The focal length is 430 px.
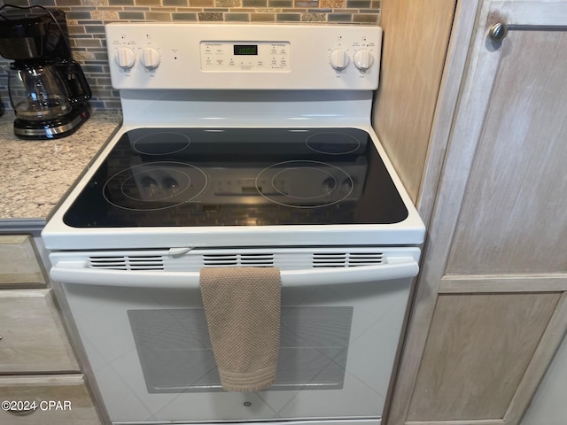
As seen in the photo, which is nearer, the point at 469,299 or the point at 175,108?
the point at 469,299

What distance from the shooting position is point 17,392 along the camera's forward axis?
1.07m

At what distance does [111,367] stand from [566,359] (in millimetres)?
1108

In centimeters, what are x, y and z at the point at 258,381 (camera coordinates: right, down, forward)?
(-5, 36, 91)

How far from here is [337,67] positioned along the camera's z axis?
1.15 metres

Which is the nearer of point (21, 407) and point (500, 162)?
point (500, 162)

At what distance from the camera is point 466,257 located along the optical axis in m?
0.93

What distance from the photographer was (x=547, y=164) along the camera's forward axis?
81 centimetres

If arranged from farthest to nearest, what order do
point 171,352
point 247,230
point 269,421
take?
point 269,421, point 171,352, point 247,230

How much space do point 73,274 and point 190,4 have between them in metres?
0.78

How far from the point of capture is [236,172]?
1.02 m

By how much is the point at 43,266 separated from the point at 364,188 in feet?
2.30

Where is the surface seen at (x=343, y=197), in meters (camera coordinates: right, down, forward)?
(0.13, -0.03, 0.92)

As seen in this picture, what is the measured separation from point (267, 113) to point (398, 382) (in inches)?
32.6

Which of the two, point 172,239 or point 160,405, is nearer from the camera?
point 172,239

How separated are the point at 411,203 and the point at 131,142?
0.74 metres

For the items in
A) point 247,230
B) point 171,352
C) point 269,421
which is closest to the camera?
point 247,230

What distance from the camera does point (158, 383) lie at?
1.02m

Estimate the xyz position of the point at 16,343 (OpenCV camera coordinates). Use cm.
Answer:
(-61, 30, 98)

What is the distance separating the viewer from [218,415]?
3.64 feet

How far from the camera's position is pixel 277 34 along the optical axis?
112 cm

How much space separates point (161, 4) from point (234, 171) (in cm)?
52

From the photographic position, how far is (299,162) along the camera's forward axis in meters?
1.07
